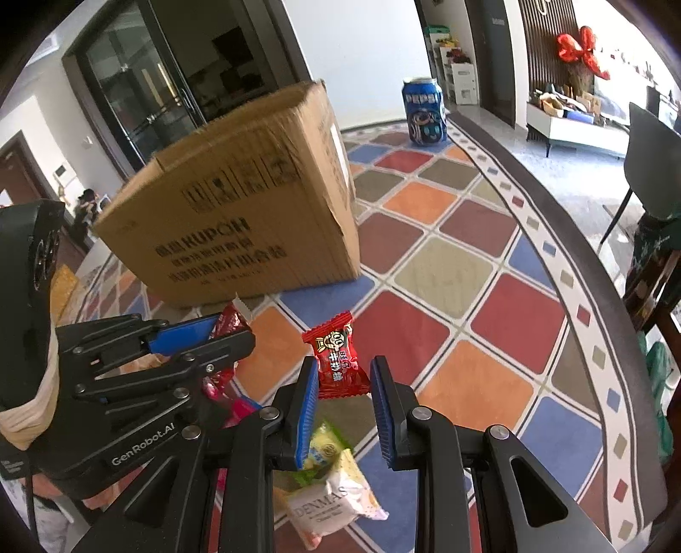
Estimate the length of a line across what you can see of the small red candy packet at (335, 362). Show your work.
Actual size: about 3.8 cm
Edges: (325, 322), (345, 397)
Size in pixels = sqrt((345 - 325)^2 + (397 - 322)^2) = 78 px
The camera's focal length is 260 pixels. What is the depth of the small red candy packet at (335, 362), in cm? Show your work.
Depth = focal length * actual size / size in pixels = 260 * 3.8 / 78 = 12.7 cm
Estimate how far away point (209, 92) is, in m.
2.391
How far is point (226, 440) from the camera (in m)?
0.063
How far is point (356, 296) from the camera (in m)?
0.216
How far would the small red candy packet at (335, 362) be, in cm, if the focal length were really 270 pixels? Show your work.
Depth = focal length * actual size / size in pixels = 270 * 3.8 / 78 = 13.2 cm
